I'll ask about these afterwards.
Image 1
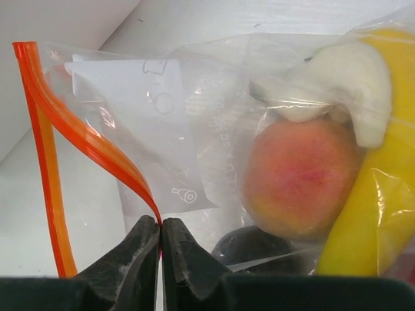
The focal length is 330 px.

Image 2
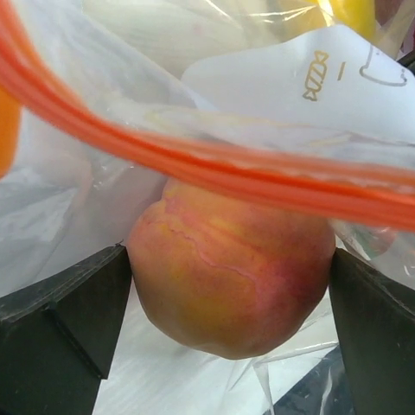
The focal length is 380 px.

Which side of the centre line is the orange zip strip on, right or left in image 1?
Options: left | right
left
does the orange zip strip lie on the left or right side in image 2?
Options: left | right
right
